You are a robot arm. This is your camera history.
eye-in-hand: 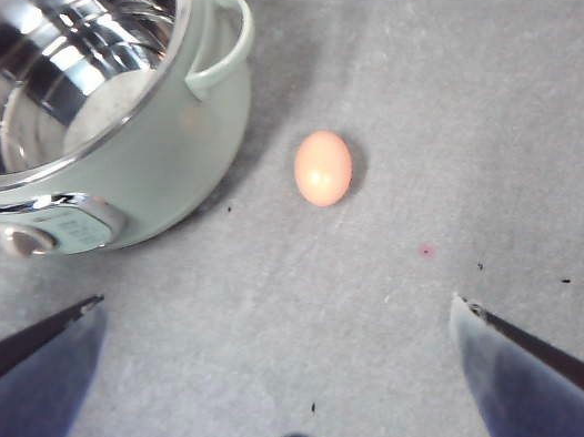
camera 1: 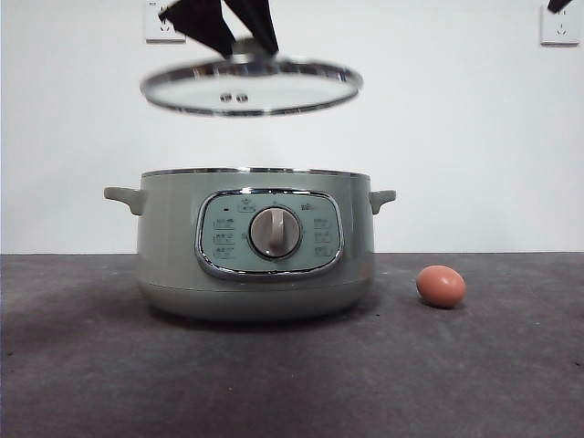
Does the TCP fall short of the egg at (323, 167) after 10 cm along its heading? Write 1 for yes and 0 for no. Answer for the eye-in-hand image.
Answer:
1
